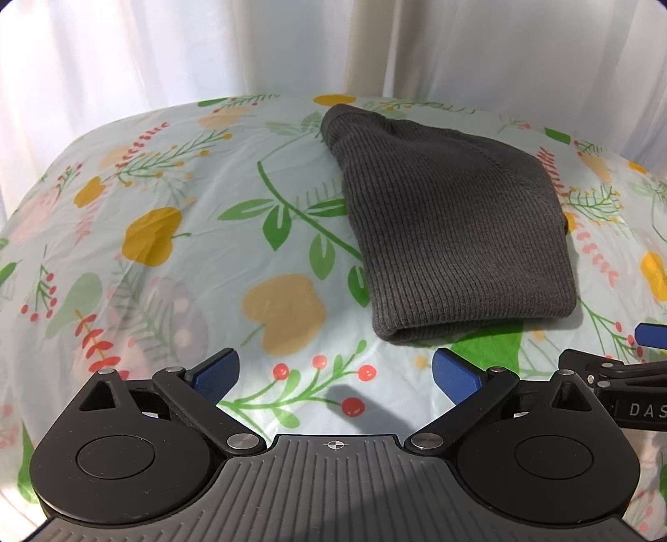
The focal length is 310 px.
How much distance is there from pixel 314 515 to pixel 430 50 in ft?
1.849

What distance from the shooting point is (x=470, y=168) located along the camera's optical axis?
250 mm

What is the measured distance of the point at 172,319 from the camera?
0.223 meters

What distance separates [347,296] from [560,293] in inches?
6.52

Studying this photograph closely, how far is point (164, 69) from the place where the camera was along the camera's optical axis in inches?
15.83

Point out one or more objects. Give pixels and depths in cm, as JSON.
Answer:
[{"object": "dark grey ribbed knit garment", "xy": [450, 225], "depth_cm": 22.2}, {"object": "floral tablecloth", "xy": [175, 233], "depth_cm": 27.7}]

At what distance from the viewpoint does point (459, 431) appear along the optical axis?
64mm

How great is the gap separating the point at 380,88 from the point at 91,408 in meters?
0.549

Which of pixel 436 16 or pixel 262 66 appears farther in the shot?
pixel 262 66

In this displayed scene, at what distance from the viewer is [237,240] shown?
269 mm

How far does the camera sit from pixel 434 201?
0.229 metres

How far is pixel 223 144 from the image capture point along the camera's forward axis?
363 mm

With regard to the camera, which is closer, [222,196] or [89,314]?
[89,314]

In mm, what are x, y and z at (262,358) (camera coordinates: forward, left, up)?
(207, 50, -57)

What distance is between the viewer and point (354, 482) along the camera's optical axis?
49 millimetres

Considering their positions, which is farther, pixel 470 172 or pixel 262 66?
pixel 262 66

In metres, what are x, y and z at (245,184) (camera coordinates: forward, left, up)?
(0.314, 0.095, 0.097)

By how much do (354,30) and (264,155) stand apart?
248 millimetres
